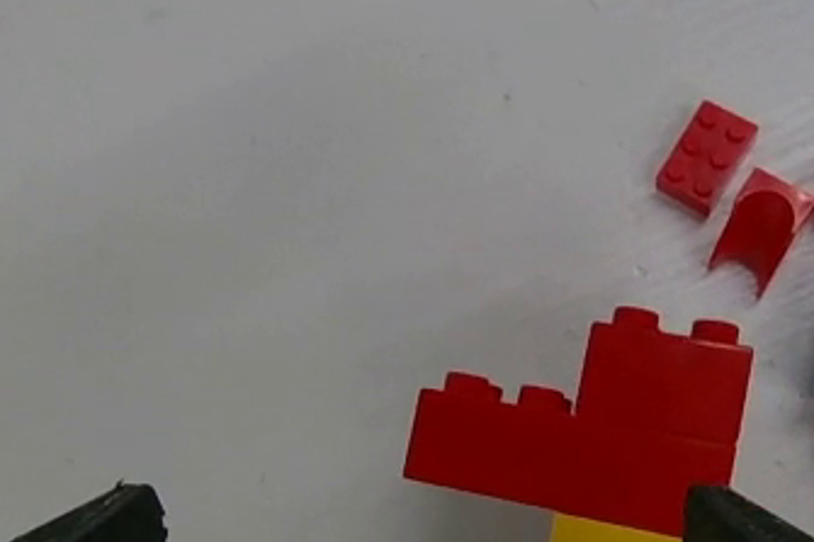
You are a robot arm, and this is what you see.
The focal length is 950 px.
Query: What is the lateral distance, with direction, from the gripper tips to the red lego at (713, 147)?
(A) left: 7.2 centimeters
(B) right: 7.2 centimeters
Result: (B) right: 7.2 centimeters
Query: In gripper-forward terms, how far away is the red lego at (713, 147) from the tips?
(A) 11.7 centimeters
(B) 4.3 centimeters
(C) 7.1 centimeters
Result: (A) 11.7 centimeters
